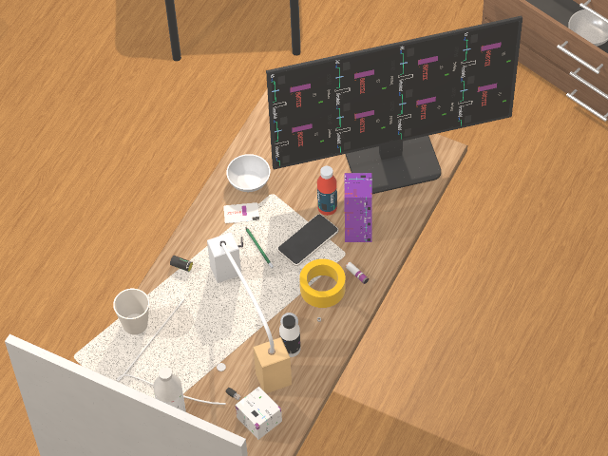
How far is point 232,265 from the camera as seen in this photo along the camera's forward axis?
447.7cm

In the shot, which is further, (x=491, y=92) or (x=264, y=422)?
(x=491, y=92)

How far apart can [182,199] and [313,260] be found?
1170 millimetres

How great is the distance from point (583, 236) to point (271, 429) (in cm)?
155.2

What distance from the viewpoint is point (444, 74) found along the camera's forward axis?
445.9 centimetres

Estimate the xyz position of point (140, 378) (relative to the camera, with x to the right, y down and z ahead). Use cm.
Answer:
(-38.6, 35.4, 436.9)

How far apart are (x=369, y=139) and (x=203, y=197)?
17.39 inches

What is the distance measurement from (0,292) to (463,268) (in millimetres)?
1352

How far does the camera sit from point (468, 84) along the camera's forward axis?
14.812ft

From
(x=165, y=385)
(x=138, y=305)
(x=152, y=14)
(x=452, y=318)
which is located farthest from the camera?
(x=152, y=14)

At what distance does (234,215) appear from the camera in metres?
4.627

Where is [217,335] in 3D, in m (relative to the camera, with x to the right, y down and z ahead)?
(-0.208, 0.258, 4.434)

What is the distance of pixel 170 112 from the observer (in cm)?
576.9

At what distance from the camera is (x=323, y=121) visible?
14.727 ft

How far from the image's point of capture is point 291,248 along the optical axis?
4.559m

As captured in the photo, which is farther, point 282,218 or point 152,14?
point 152,14

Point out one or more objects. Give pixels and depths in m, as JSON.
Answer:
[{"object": "card", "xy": [241, 213], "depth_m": 4.630}]

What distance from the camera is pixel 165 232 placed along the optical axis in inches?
217.23
